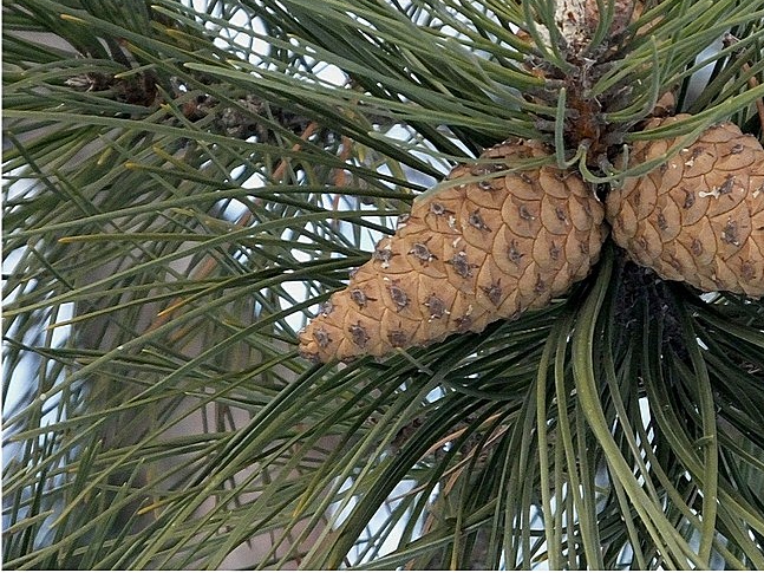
range to the small pine cone at pixel 467,258: 348 mm.
the small pine cone at pixel 467,258 width, estimated: 30 mm.
the small pine cone at pixel 467,258 tip-to-tip length: 70 mm.
